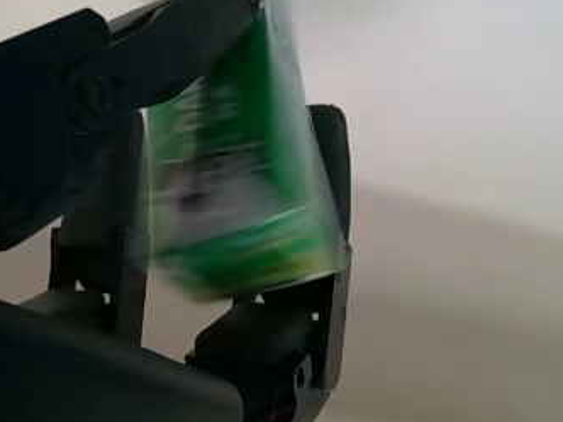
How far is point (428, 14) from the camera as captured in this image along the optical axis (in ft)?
0.84

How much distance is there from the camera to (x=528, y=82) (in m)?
0.29

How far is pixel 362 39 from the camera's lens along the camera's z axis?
278 millimetres

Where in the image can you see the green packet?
(234, 170)

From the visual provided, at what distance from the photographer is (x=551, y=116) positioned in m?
0.31

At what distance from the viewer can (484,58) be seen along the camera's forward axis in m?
0.28
